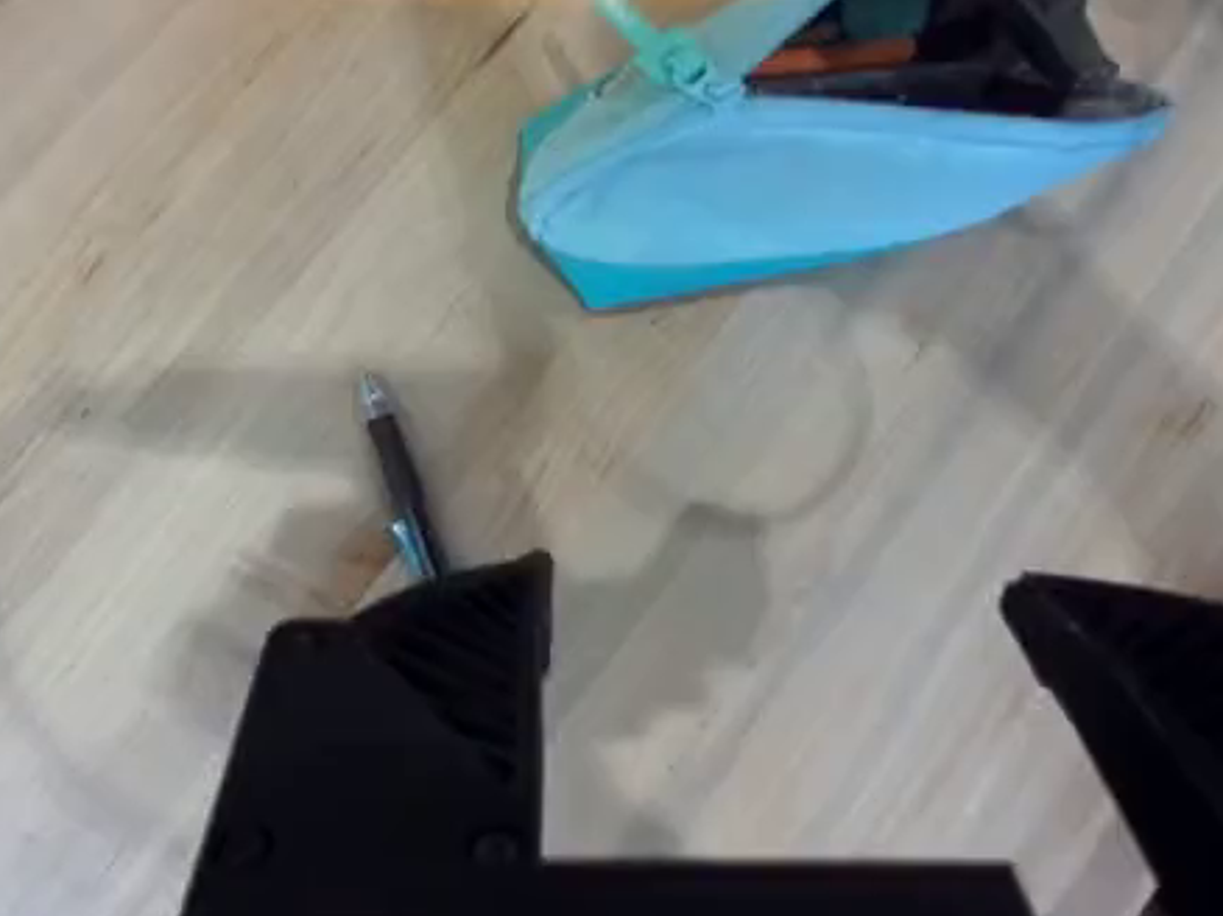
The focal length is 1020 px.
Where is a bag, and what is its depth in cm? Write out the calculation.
Pixel: (744, 163)
Edge pixels: (523, 152), (1126, 152)
Size in the image = 1126 - 523 = 603 px
Actual size ≈ 20.9 cm
Depth = focal length * actual size / size in the image = 1020 * 20.9 / 603 = 35.4 cm
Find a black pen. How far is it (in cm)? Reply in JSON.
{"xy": [409, 515], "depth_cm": 37.5}
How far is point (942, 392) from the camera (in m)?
0.433
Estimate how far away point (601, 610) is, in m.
0.399
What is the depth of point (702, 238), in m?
0.369
